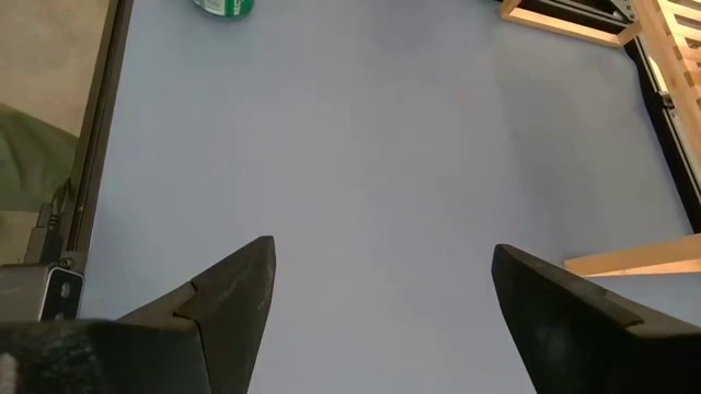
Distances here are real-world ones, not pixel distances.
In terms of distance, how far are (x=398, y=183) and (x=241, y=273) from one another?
30.0 centimetres

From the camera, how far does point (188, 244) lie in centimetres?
28.4

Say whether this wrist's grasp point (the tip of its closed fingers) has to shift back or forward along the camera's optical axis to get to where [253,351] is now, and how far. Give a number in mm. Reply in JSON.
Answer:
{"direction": "back", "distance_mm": 20}

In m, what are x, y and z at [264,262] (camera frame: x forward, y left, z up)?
(0.092, 0.023, -0.016)

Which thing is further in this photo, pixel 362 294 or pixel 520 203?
pixel 520 203

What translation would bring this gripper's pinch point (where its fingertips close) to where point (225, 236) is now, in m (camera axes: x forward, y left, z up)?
(0.186, 0.118, -0.013)

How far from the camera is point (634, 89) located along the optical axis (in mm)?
575

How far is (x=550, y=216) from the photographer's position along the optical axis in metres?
0.42

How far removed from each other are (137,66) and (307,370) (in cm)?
30.3

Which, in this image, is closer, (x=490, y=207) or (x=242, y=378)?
(x=242, y=378)

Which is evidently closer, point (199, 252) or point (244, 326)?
point (244, 326)

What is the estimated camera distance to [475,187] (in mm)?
400

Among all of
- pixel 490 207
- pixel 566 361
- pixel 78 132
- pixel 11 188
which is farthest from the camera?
pixel 490 207

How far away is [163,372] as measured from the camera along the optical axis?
0.05 m

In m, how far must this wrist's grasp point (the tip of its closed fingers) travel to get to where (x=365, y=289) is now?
0.22

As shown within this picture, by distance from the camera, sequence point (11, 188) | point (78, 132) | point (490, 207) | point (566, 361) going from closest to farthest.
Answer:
point (566, 361)
point (11, 188)
point (78, 132)
point (490, 207)

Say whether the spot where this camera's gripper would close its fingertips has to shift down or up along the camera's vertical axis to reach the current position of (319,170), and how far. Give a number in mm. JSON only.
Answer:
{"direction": "up", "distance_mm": 46}

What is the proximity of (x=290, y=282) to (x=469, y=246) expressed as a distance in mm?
189

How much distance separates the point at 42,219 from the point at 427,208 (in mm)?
323

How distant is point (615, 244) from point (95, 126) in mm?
572

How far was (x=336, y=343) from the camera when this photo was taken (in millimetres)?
294

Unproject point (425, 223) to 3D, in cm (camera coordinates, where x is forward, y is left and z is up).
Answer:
(36.3, -7.3, -2.6)

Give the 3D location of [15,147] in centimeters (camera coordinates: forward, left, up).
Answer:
(26.9, 25.9, 3.9)

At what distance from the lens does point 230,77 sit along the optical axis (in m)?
0.34

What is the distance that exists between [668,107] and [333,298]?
24.07 inches

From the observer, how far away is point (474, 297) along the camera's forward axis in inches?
13.83

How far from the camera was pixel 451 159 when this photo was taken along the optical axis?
1.323 ft
